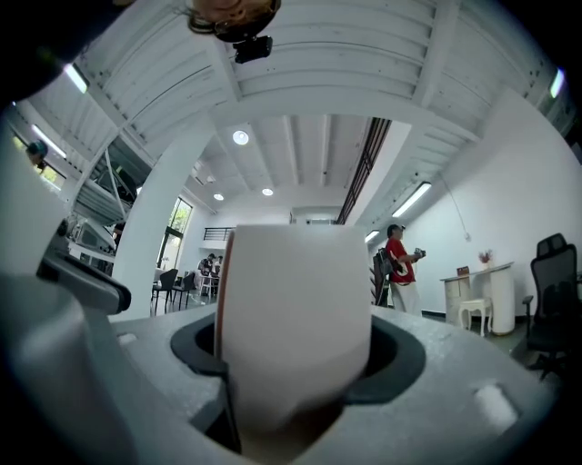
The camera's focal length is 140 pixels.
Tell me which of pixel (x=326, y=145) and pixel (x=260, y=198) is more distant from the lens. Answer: pixel (x=260, y=198)
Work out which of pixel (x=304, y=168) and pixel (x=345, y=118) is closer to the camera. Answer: pixel (x=345, y=118)
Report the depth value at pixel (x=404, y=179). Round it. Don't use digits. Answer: two hundred ten centimetres
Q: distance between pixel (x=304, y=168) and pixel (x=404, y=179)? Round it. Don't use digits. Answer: five hundred forty-four centimetres
